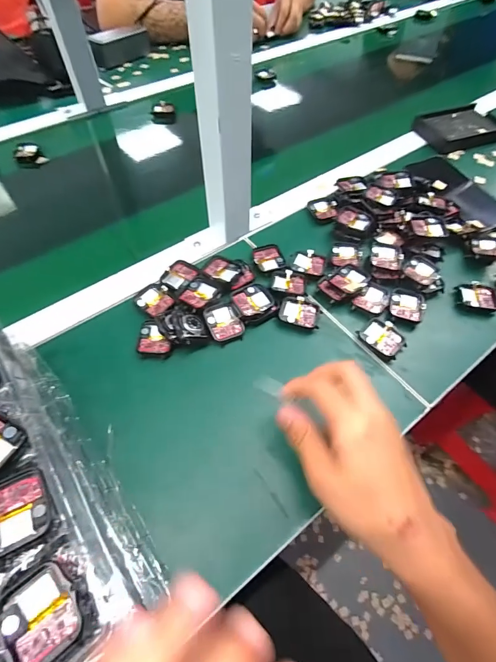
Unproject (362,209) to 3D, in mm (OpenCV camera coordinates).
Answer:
(150, -159, 453)

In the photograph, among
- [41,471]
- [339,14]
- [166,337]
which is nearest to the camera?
[41,471]

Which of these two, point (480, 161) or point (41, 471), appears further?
point (480, 161)

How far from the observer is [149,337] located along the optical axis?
36.9cm

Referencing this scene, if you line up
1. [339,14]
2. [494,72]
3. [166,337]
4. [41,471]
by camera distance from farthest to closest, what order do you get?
1. [494,72]
2. [339,14]
3. [166,337]
4. [41,471]

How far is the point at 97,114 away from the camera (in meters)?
0.661

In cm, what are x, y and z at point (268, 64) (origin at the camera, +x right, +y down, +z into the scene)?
(5.1, -64.5, 84.1)

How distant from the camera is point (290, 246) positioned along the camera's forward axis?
44.4 centimetres

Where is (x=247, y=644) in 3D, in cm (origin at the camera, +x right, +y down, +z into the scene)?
(0.0, 12.2, 13.5)

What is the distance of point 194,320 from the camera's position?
14.46 inches

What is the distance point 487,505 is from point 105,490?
1.020m

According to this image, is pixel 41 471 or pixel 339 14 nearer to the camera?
pixel 41 471

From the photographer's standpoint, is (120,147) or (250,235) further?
(120,147)

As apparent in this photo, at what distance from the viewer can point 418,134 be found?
1.998 feet

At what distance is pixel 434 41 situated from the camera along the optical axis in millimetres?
1132

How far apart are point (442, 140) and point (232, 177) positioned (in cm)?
42.8

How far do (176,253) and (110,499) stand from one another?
0.282m

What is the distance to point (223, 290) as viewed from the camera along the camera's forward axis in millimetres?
393

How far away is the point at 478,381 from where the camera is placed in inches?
25.83

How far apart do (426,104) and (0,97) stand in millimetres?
1655

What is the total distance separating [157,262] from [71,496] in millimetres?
280

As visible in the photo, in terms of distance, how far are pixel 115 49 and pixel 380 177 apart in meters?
0.672

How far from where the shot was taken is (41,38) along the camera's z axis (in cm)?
62.7
